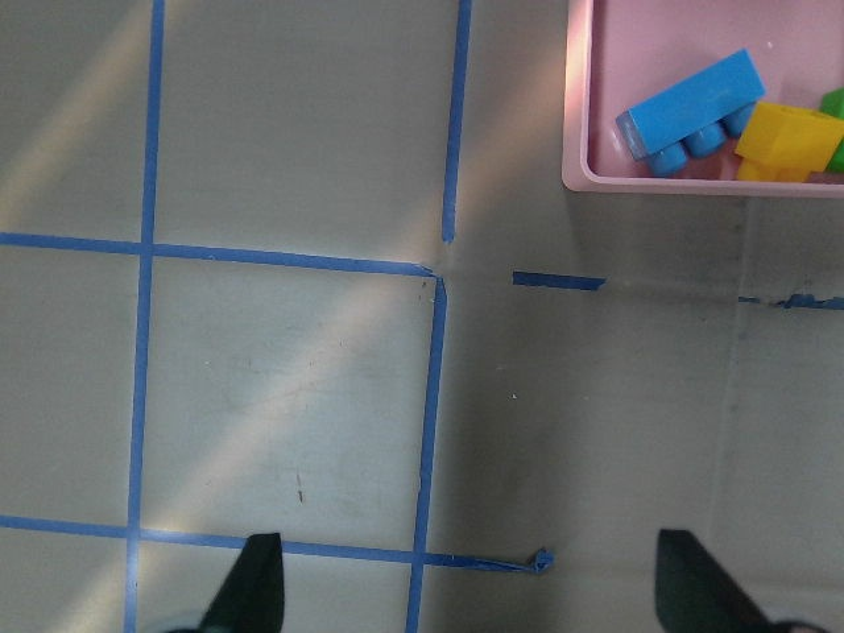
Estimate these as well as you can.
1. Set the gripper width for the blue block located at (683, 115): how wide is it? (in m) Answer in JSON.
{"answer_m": 0.057}
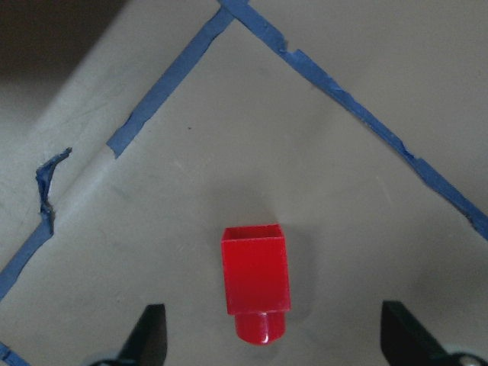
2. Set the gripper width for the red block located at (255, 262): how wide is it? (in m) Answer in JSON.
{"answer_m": 0.030}
